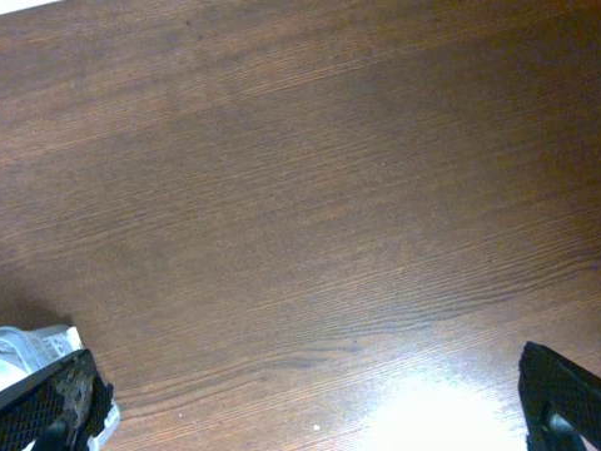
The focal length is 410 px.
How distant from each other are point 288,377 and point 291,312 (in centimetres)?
6.3

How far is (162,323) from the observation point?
39.0cm

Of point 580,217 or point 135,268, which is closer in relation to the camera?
point 135,268

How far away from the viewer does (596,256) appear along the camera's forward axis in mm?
432

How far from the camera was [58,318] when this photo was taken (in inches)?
15.03

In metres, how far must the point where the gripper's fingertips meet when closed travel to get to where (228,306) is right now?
0.312

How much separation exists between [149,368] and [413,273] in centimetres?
27.6

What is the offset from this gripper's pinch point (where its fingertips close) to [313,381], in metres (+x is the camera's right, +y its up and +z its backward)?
(0.015, -0.118, -0.303)

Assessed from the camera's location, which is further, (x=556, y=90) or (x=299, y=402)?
(x=556, y=90)

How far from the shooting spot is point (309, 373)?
398mm

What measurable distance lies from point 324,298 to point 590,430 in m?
0.338

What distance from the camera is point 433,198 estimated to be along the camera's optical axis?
1.381 feet

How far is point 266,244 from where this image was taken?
40.3 centimetres

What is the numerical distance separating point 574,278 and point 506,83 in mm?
219

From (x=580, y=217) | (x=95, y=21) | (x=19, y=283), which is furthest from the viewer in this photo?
(x=580, y=217)

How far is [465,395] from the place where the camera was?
410mm

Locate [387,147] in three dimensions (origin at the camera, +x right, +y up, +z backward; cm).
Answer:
(9.0, 8.1, -42.1)

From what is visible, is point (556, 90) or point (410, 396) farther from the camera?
point (556, 90)

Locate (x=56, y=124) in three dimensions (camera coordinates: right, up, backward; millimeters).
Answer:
(-241, 100, -395)

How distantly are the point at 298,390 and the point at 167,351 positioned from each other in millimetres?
133

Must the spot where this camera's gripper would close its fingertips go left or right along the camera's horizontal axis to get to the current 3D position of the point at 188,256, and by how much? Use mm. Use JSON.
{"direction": "left", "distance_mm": 108}

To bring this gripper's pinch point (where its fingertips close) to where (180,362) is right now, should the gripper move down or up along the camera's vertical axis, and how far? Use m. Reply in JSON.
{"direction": "down", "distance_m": 0.098}

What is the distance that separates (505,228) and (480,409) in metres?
0.185

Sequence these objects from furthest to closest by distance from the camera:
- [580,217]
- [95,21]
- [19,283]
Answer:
[580,217] > [95,21] > [19,283]

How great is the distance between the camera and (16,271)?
382 mm

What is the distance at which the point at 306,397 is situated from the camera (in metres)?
0.396

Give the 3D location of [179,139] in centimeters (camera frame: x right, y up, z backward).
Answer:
(-12.1, 8.6, -40.4)
